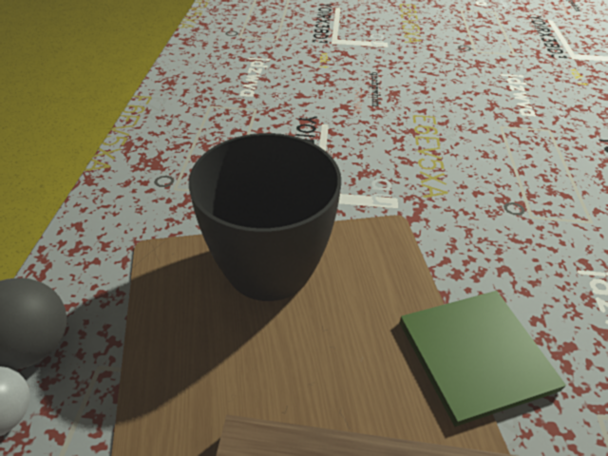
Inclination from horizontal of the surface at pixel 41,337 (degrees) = 77
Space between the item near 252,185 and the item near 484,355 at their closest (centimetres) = 6.8
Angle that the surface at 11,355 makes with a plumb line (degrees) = 9
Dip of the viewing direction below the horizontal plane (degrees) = 46
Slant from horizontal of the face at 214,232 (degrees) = 87
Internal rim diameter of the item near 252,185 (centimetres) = 9.4
